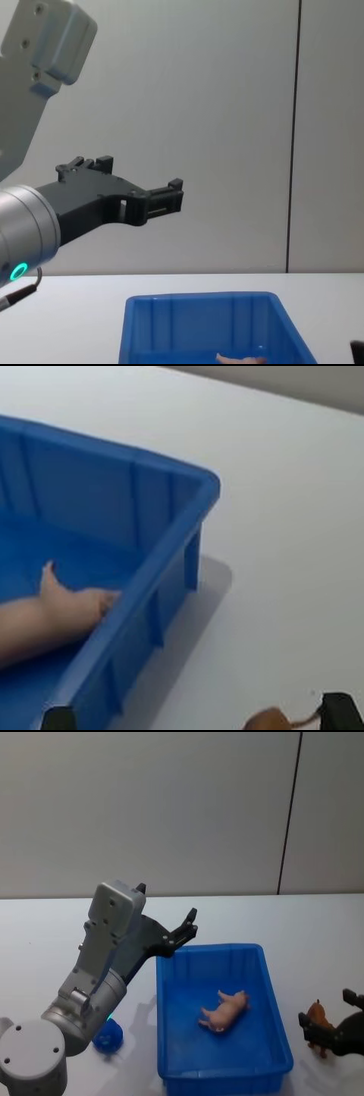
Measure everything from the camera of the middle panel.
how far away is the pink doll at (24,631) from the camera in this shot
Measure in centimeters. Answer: Approximately 29.1 centimeters
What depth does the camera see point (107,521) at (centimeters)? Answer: Approximately 36.5 centimeters
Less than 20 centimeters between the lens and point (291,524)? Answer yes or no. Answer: No
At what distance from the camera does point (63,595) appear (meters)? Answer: Approximately 0.303 meters
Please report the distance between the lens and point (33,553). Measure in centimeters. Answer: Approximately 37.0 centimeters
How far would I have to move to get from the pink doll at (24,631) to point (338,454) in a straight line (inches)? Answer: Approximately 11.5 inches
